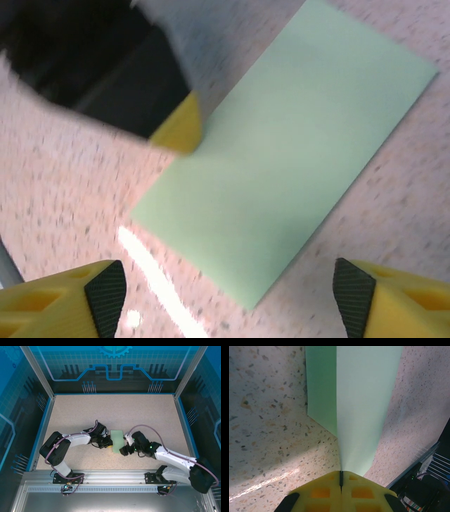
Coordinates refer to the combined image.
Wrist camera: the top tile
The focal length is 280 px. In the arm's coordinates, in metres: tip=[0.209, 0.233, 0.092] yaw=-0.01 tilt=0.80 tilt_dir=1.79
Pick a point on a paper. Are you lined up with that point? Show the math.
Paper: at (281, 154)
Going straight down, the gripper lands at: (260, 267)
Error right in the image: about 0.018 m
Error up in the image: about 0.073 m
Image right, in the arm's axes = (cos(yaw), sin(yaw)) = (cos(-0.01), sin(-0.01)) = (1.000, -0.010)
Image up, in the arm's axes = (-sin(yaw), cos(yaw)) = (0.010, 1.000)
Move = error right * image right + error up * image up = 0.018 * (1.000, -0.010) + 0.073 * (0.010, 1.000) = (0.019, 0.073) m
Target = tip + move = (0.209, 0.233) + (0.019, 0.073) = (0.228, 0.306) m
Distance to move = sqrt(0.019^2 + 0.073^2) = 0.075 m
Lined up (within 0.02 m)? 0.075 >= 0.02, so no
